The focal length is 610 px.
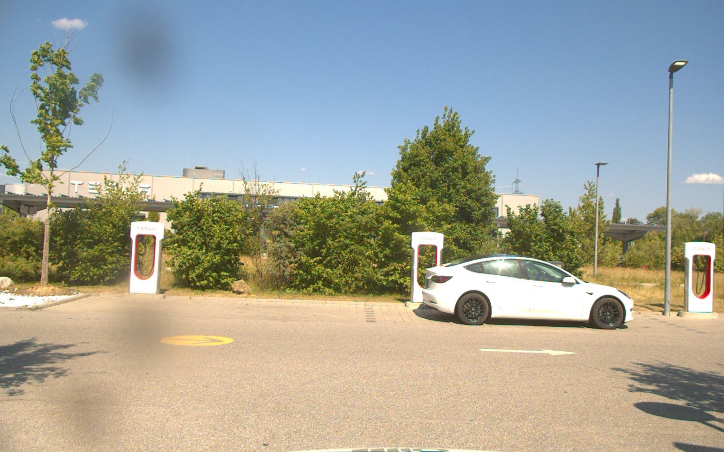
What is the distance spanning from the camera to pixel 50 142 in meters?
15.1

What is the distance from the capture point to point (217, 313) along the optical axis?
12979 mm

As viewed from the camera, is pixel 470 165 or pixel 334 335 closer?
pixel 334 335

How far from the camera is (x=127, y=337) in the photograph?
8978 mm

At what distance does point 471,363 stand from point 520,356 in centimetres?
111

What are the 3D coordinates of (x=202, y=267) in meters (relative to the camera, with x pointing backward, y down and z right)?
(-17.18, 1.21, -4.67)

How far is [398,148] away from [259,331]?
503 inches

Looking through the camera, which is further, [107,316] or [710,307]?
[710,307]

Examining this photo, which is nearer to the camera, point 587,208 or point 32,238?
point 32,238

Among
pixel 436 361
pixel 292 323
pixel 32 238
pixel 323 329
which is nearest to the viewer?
pixel 436 361

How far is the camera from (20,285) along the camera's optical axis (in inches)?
646

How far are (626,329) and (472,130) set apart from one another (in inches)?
382

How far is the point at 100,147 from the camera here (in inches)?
624

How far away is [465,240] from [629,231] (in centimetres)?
4889

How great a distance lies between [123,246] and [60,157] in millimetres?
3412

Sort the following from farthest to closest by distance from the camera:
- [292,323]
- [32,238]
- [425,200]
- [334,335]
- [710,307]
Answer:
[425,200] → [32,238] → [710,307] → [292,323] → [334,335]

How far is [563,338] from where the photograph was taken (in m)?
10.6

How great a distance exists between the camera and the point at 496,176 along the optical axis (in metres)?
21.3

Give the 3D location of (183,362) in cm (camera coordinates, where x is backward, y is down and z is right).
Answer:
(-715, 157, -217)

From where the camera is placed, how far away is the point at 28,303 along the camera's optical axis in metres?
13.1

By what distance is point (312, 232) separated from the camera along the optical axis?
1710 centimetres

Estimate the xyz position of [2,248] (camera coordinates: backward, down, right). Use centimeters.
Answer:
(-1710, 70, -1028)

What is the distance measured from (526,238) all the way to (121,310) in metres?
10.9
